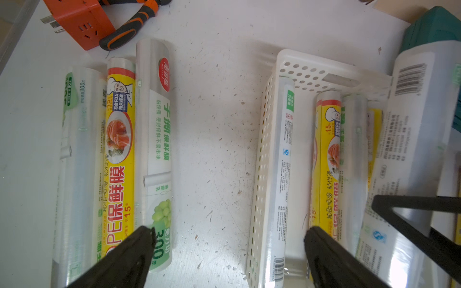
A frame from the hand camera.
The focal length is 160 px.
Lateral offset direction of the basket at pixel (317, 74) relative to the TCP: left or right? Right
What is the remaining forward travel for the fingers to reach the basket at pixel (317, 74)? Approximately 8.6 in
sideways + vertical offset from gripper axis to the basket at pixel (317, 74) 5.6 in to the right and 2.5 in up
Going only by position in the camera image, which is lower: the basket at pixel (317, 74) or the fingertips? The fingertips
